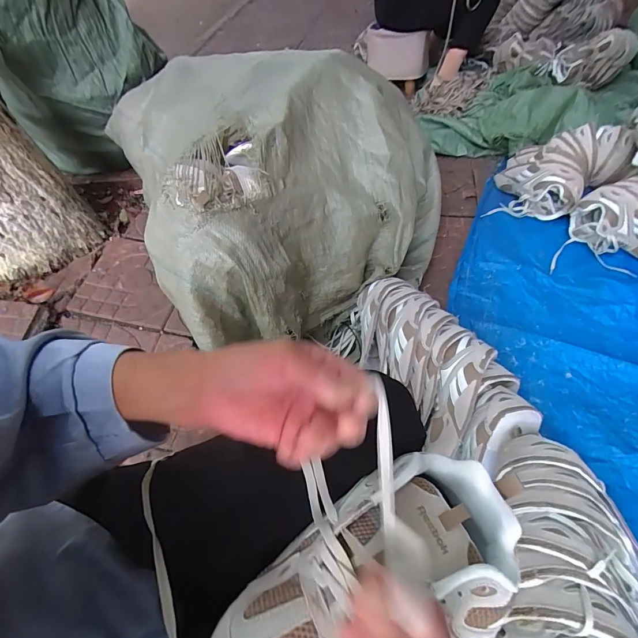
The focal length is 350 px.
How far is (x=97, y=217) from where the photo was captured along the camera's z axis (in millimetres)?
1086

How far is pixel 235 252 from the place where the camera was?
1.961ft

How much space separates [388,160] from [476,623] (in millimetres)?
752

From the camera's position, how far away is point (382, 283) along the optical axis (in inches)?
29.78

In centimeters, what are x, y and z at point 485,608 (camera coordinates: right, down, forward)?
(11.2, 19.5, 23.8)

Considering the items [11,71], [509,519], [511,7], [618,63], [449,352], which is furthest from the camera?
[511,7]

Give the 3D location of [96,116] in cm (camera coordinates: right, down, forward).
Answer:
(-68.3, -62.0, 108.7)

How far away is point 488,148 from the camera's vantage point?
1.23m

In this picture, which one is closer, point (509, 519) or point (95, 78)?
point (509, 519)

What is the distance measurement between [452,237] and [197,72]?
77.1 centimetres

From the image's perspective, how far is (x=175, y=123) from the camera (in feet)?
2.56

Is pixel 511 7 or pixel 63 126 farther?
pixel 511 7

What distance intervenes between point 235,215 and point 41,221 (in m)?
0.64

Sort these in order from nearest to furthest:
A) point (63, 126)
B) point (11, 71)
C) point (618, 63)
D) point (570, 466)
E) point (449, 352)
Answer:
point (570, 466) < point (449, 352) < point (11, 71) < point (63, 126) < point (618, 63)

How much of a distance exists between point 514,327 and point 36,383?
2.746 ft

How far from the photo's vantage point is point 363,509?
275mm

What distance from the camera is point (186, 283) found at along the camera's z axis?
0.60 m

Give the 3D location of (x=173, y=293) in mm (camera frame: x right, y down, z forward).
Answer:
(-253, -44, 618)

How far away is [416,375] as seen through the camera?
645 mm

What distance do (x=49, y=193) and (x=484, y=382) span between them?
1.11 metres

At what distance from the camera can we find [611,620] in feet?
1.30

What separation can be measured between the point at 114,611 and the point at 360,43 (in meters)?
2.77

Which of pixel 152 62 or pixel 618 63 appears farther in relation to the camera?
pixel 618 63
